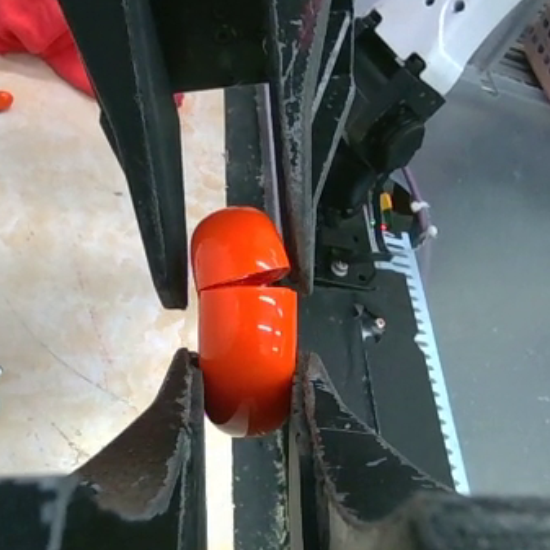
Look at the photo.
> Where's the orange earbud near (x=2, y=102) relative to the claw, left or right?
left
